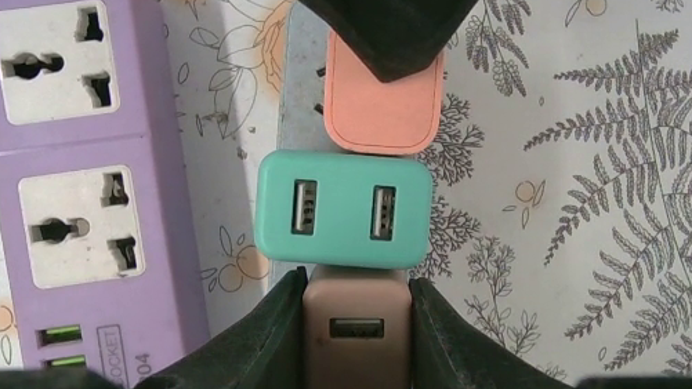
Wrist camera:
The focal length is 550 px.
Is the teal plug @ column 330, row 208's width under 10 millimetres? (yes/no)
=> No
Give me a length estimate for the teal plug @ column 330, row 208.
=> 39 millimetres
In this picture, how far from the camera is the teal plug @ column 330, row 208?
=> 124 millimetres
